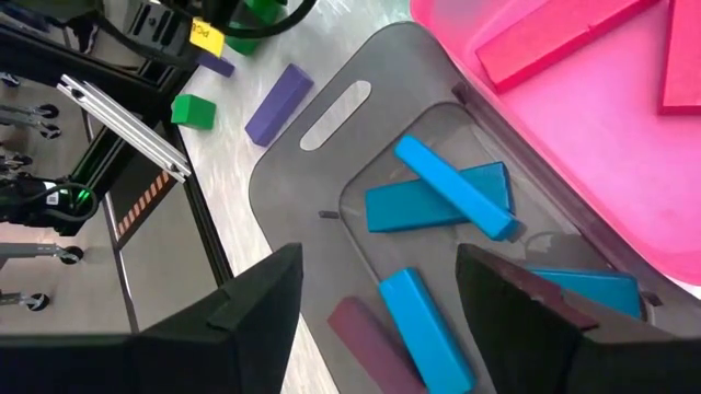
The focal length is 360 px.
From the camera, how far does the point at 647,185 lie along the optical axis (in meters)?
0.178

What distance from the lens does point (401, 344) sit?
238 millimetres

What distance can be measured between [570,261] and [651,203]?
0.047 m

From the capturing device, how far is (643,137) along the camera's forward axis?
7.12 inches

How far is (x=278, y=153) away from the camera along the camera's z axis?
226mm

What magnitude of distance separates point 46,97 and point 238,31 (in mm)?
3542

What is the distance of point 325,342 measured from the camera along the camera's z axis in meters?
0.274

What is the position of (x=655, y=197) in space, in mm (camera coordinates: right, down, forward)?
(152, 0, 175)

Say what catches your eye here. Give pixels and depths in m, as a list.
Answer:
- grey tray (328, 164): 0.265 m

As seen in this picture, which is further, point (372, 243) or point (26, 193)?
point (26, 193)

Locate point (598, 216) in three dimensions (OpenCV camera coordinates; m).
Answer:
(0.100, 0.008, 0.142)

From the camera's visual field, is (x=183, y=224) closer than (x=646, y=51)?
No

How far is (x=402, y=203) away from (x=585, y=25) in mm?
139

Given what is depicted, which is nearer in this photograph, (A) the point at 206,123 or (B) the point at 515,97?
(B) the point at 515,97

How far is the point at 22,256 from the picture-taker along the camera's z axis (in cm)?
214.6

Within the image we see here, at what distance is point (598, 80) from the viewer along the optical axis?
195 millimetres

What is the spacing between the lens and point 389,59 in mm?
202

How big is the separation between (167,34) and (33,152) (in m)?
3.574
